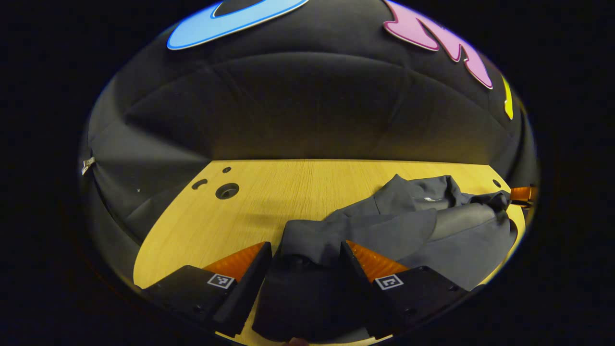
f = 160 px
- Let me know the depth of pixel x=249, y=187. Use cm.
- 29.8 centimeters
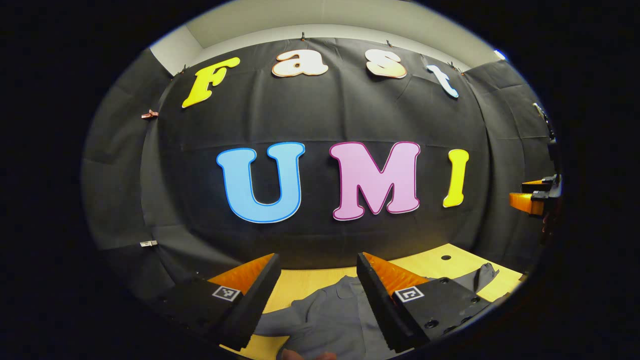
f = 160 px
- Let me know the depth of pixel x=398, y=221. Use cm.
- 57.2 centimeters
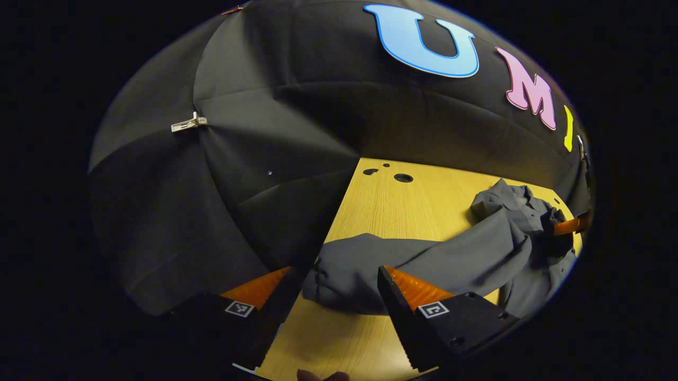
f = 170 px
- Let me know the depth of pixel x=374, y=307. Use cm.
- 13.7 centimeters
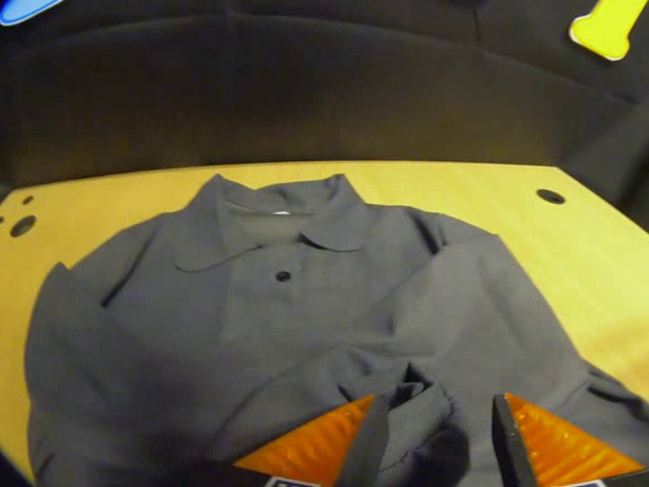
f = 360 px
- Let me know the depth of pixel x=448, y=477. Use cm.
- 15.6 centimeters
